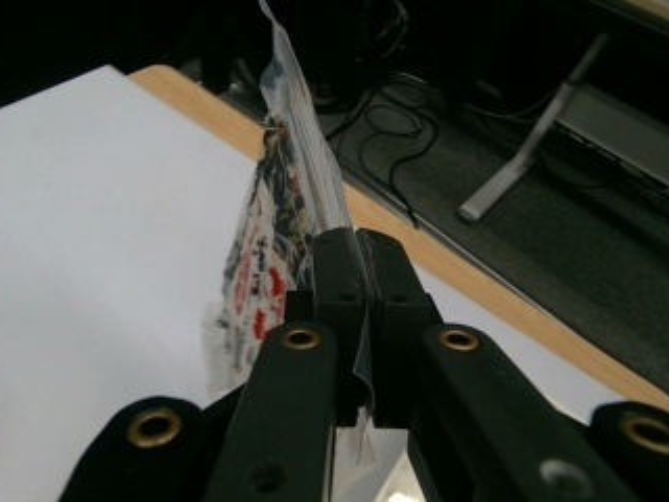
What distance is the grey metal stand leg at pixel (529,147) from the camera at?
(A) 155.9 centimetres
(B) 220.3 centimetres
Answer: (A) 155.9 centimetres
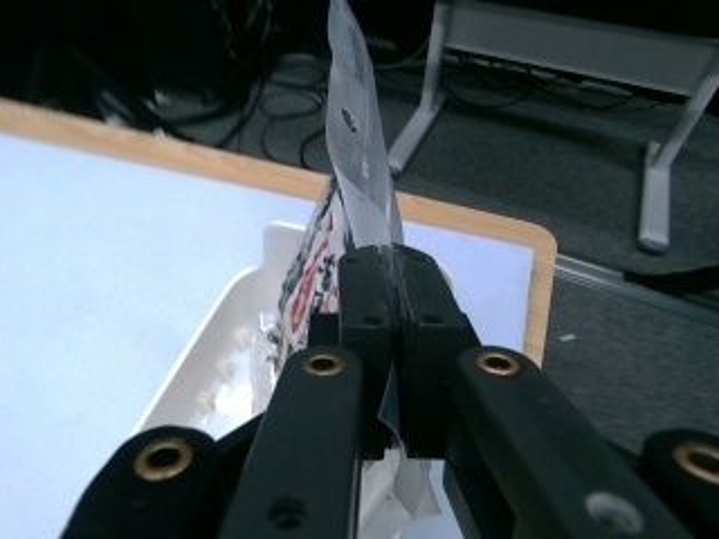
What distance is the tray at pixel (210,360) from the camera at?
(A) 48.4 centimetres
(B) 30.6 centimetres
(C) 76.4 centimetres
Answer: (B) 30.6 centimetres
